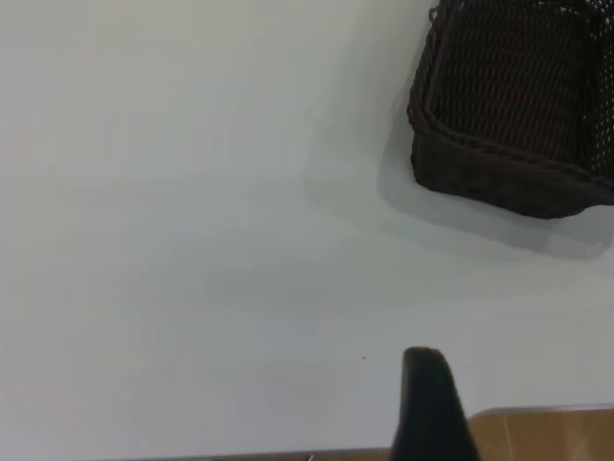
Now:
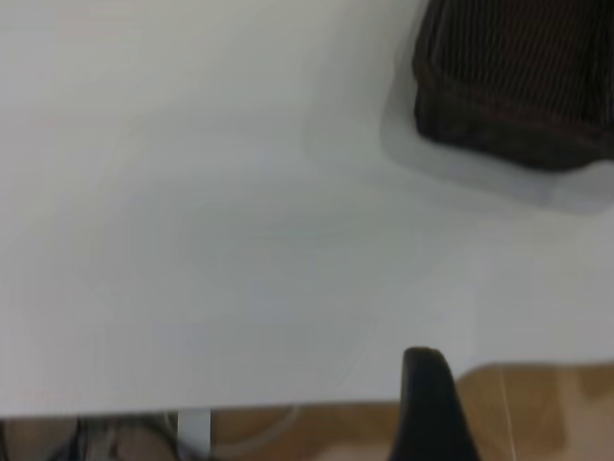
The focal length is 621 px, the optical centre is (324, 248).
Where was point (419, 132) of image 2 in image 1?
[416, 180]
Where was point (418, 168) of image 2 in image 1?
[415, 214]
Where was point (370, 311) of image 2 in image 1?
[370, 354]
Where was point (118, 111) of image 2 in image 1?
[124, 161]
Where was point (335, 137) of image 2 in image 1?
[335, 185]
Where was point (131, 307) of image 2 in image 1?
[131, 351]
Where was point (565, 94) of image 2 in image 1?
[557, 143]
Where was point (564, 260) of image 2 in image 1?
[563, 303]
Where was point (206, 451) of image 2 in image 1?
out of view
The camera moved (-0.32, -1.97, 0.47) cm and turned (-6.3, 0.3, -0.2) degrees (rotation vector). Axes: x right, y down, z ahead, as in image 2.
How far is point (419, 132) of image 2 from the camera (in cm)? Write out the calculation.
Match in image 1: (416, 180)
Lens distortion: small
With the camera's turn undone = (416, 180) rotated by (6.3, -0.3, 0.2) degrees = (415, 110)
Disparity in y = 110 − 132 = -22 px
Pixels from centre = 110 − 248 = -138 px
Depth = (focal length × move down − pixels from centre × move ahead) / disparity = (621 × (-1.97) − (-138) × 0.47) / (-22) = (-1223.37 − (-64.86)) / (-22) = -1158.51 / (-22) = 52.7 cm
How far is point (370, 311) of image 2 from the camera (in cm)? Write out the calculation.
Match in image 1: (370, 354)
Lens distortion: small
With the camera's turn undone = (370, 354) rotated by (6.3, -0.3, 0.2) degrees = (366, 285)
Disparity in y = 285 − 311 = -26 px
Pixels from centre = 285 − 248 = 37 px
Depth = (focal length × move down − pixels from centre × move ahead) / disparity = (621 × (-1.97) − 37 × 0.47) / (-26) = (-1223.37 − 17.39) / (-26) = -1240.76 / (-26) = 47.7 cm
